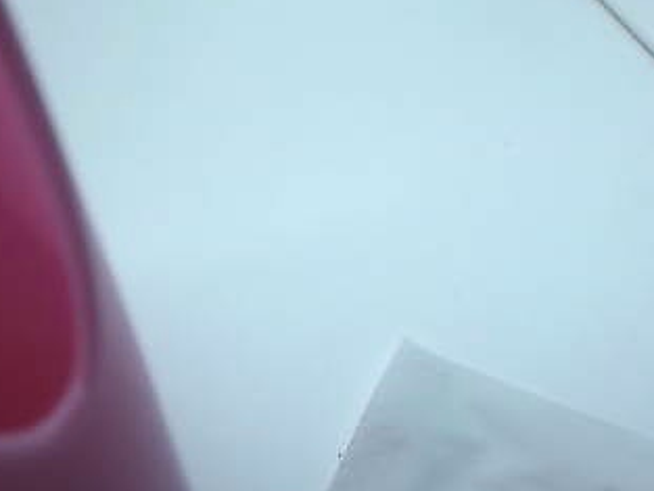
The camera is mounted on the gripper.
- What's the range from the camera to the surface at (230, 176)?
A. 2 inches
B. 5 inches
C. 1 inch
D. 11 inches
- D
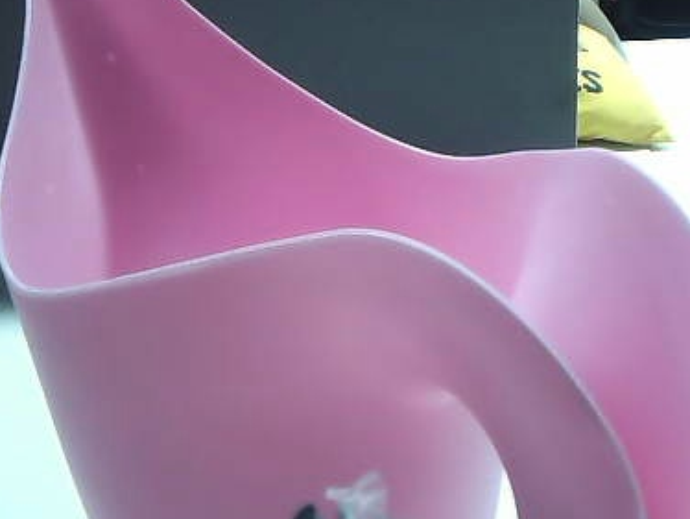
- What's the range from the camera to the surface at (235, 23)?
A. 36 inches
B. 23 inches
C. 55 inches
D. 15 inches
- B
